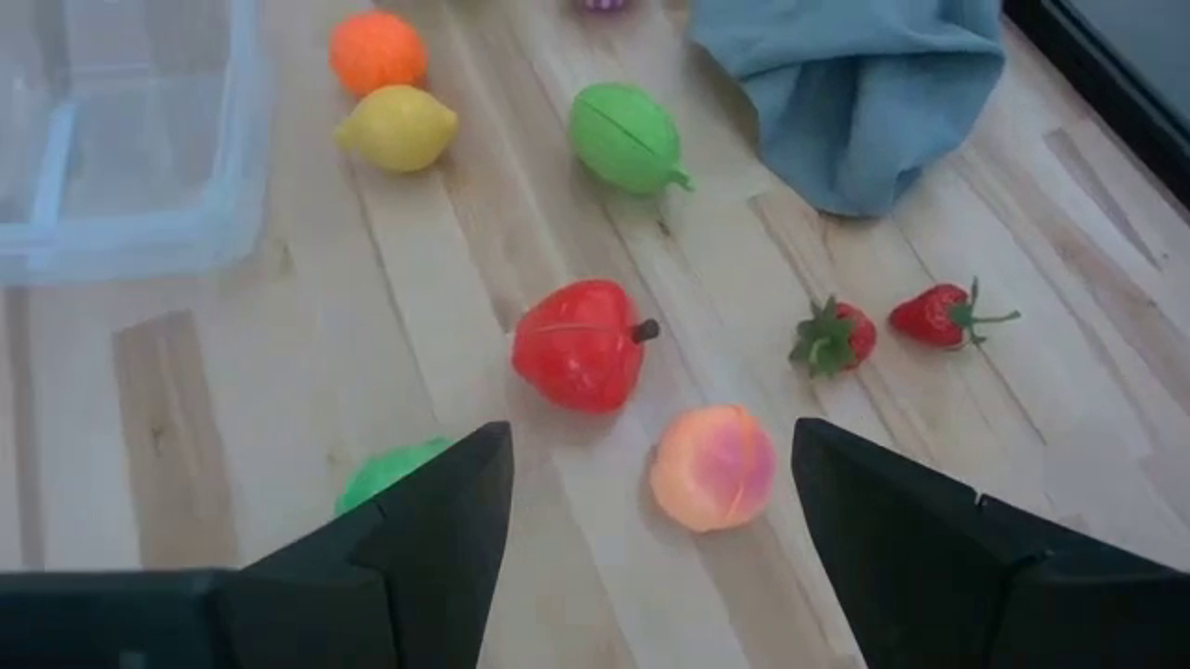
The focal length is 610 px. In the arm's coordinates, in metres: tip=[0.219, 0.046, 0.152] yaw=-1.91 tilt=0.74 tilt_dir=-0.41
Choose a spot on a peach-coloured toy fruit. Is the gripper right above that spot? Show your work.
Peach-coloured toy fruit: pixel (716, 458)
Going straight down, the gripper lands at: (597, 523)
Offset right in the picture ≈ 0.045 m
Offset up in the picture ≈ 0.022 m
Picture right, in the arm's axes = (cos(yaw), sin(yaw)) = (cos(-1.91), sin(-1.91)) = (-0.333, -0.943)
Picture up, in the arm's axes = (-sin(yaw), cos(yaw)) = (0.943, -0.333)
Move = offset right × picture right + offset up × picture up = 0.045 × (-0.333, -0.943) + 0.022 × (0.943, -0.333) = (0.006, -0.050) m
Target = tip + move = (0.219, 0.046) + (0.006, -0.050) = (0.225, -0.004) m
Distance to move = √(0.006² + (-0.050)²) = 0.050 m
Lined up (within 0.02 m)? 0.050 ≥ 0.02, so no
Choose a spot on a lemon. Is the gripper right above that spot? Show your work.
Lemon: pixel (398, 129)
Going straight down, the gripper lands at: (597, 523)
Offset right in the picture ≈ -0.104 m
Offset up in the picture ≈ 0.190 m
Picture right, in the arm's axes = (cos(yaw), sin(yaw)) = (cos(-1.91), sin(-1.91)) = (-0.333, -0.943)
Picture up, in the arm's axes = (-sin(yaw), cos(yaw)) = (0.943, -0.333)
Move = offset right × picture right + offset up × picture up = -0.104 × (-0.333, -0.943) + 0.190 × (0.943, -0.333) = (0.214, 0.035) m
Target = tip + move = (0.219, 0.046) + (0.214, 0.035) = (0.433, 0.081) m
Distance to move = √(0.214² + 0.035²) = 0.217 m
Lined up (within 0.02 m)? 0.217 ≥ 0.02, so no
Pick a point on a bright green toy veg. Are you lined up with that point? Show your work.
Bright green toy veg: pixel (625, 140)
Going straight down, the gripper lands at: (597, 523)
Offset right in the picture ≈ 0.011 m
Offset up in the picture ≈ 0.184 m
Picture right, in the arm's axes = (cos(yaw), sin(yaw)) = (cos(-1.91), sin(-1.91)) = (-0.333, -0.943)
Picture up, in the arm's axes = (-sin(yaw), cos(yaw)) = (0.943, -0.333)
Move = offset right × picture right + offset up × picture up = 0.011 × (-0.333, -0.943) + 0.184 × (0.943, -0.333) = (0.170, -0.072) m
Target = tip + move = (0.219, 0.046) + (0.170, -0.072) = (0.389, -0.026) m
Distance to move = √(0.170² + (-0.072)²) = 0.185 m
Lined up (within 0.02 m)? 0.185 ≥ 0.02, so no
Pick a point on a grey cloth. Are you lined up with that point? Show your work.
Grey cloth: pixel (865, 75)
Going straight down, the gripper lands at: (597, 523)
Offset right in the picture ≈ 0.143 m
Offset up in the picture ≈ 0.231 m
Picture right, in the arm's axes = (cos(yaw), sin(yaw)) = (cos(-1.91), sin(-1.91)) = (-0.333, -0.943)
Picture up, in the arm's axes = (-sin(yaw), cos(yaw)) = (0.943, -0.333)
Move = offset right × picture right + offset up × picture up = 0.143 × (-0.333, -0.943) + 0.231 × (0.943, -0.333) = (0.170, -0.212) m
Target = tip + move = (0.219, 0.046) + (0.170, -0.212) = (0.389, -0.166) m
Distance to move = √(0.170² + (-0.212)²) = 0.272 m
Lined up (within 0.02 m)? 0.272 ≥ 0.02, so no
